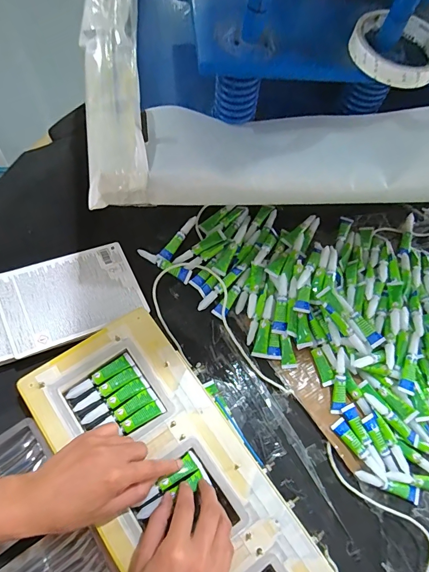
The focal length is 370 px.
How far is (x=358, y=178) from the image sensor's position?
41.8cm

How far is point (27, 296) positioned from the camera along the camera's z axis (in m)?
0.449

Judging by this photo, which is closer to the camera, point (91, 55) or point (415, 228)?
point (91, 55)

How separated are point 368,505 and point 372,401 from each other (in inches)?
4.73

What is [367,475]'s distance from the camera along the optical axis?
41.7 cm

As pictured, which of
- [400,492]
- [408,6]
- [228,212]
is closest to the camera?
[408,6]

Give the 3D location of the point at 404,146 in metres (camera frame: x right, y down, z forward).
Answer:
(0.201, -0.146, 0.414)

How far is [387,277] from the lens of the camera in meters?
0.518

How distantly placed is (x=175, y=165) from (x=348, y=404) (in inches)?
13.60

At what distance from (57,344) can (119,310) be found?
0.274ft

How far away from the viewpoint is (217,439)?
39.2cm

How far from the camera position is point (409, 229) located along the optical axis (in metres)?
0.584

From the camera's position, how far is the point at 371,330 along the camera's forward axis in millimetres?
459

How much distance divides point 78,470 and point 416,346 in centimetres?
41.5

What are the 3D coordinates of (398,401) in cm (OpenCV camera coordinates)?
(22.6, 14.4, 45.0)

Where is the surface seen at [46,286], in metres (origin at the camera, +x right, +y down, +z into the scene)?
(-0.215, 0.003, 0.459)

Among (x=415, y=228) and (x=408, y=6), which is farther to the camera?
(x=415, y=228)

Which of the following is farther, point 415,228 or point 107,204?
point 415,228

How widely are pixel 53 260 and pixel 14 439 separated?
0.734 ft

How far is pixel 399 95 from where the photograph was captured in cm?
42.1

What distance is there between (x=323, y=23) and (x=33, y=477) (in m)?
0.526

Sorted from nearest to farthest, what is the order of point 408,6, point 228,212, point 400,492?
point 408,6
point 400,492
point 228,212

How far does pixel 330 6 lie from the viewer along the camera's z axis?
422 mm
